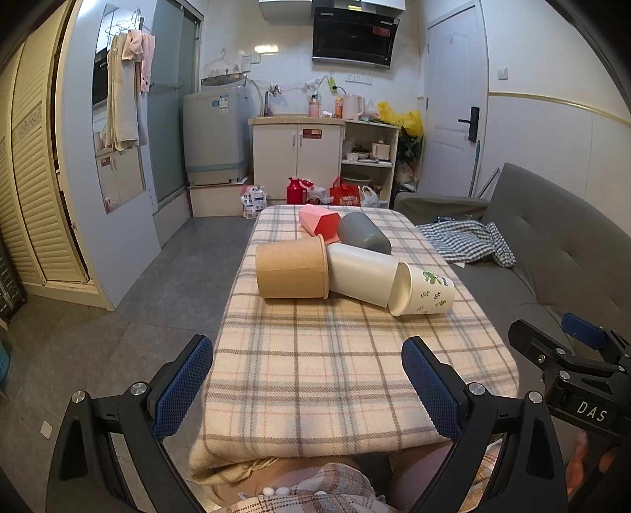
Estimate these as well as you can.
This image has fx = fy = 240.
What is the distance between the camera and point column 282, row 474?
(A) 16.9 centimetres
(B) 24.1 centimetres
A
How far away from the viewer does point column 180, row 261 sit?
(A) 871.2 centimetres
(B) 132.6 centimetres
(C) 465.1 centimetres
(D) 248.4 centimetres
B
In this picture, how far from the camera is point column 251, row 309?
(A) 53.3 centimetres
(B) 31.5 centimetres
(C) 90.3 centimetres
B
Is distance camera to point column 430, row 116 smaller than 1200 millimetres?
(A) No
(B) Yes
A
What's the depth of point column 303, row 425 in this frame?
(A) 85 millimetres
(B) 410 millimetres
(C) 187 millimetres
C
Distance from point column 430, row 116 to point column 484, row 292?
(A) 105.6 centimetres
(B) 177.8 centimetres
B
